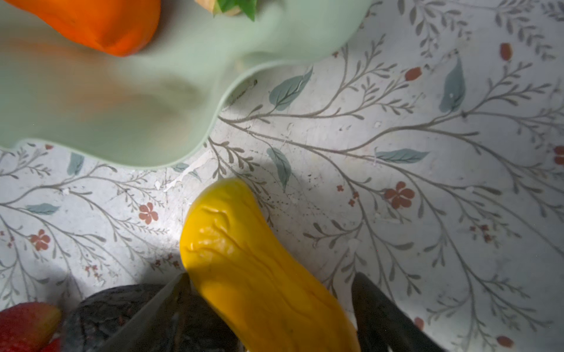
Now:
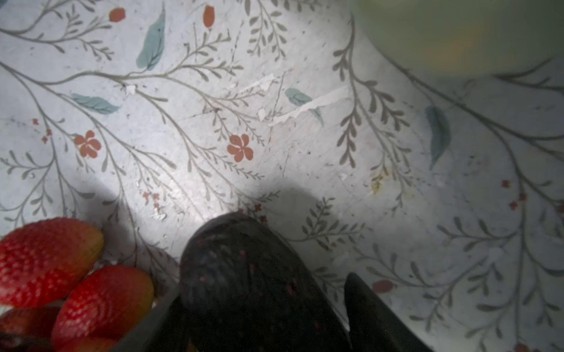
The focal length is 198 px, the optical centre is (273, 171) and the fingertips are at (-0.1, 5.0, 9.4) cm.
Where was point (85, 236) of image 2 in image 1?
[40, 315]
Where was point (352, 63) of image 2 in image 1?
[209, 134]
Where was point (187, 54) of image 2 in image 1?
[100, 157]
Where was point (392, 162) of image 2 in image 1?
[255, 195]
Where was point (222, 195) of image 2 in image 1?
[142, 253]
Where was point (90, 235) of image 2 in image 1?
[45, 313]
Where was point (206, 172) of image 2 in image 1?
[128, 238]
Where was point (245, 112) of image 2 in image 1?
[146, 186]
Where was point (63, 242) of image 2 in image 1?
[20, 323]
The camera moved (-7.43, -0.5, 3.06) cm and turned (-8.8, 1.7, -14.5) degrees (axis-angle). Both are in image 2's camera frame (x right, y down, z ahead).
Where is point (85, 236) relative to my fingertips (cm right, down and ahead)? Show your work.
Same point in image 1: (40, 315)
Lens distortion: small
Without the rotation = (40, 315) rotated by (8.8, -1.7, 14.5) degrees = (19, 219)
Parallax in x = 19 - 85 = -66 px
Pixels from centre = 19 - 273 = -254 px
Depth = (focal length * move right - pixels from centre * move ahead) / parallax = (198 * (-7.43) - (-254) * 3.06) / (-66) = (-1471.14 - (-777.24)) / (-66) = -693.9 / (-66) = 10.5 cm
Right of the camera ~ -9.9 cm
Down from the camera ~ 3.2 cm
Offset = (right, down, depth) - fingertips = (-9.9, 3.2, 10.5) - (-0.1, 5.0, 9.4) = (-9.8, -1.8, 1.1) cm
Would closing now pinch that exact spot? no
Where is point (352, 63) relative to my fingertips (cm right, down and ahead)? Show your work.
Same point in image 1: (209, 134)
Lens distortion: small
Without the rotation = (209, 134) rotated by (8.8, -1.7, 14.5) degrees = (215, 84)
Parallax in x = 215 - 352 = -137 px
Pixels from centre = 215 - 273 = -58 px
Depth = (focal length * move right - pixels from centre * move ahead) / parallax = (198 * (-7.43) - (-58) * 3.06) / (-137) = (-1471.14 - (-177.48)) / (-137) = -1293.66 / (-137) = 9.4 cm
Right of the camera ~ 3.8 cm
Down from the camera ~ -4.8 cm
Offset = (right, down, depth) - fingertips = (3.8, -4.8, 9.4) - (-0.1, 5.0, 9.4) = (3.9, -9.8, 0.0) cm
Would closing now pinch that exact spot? no
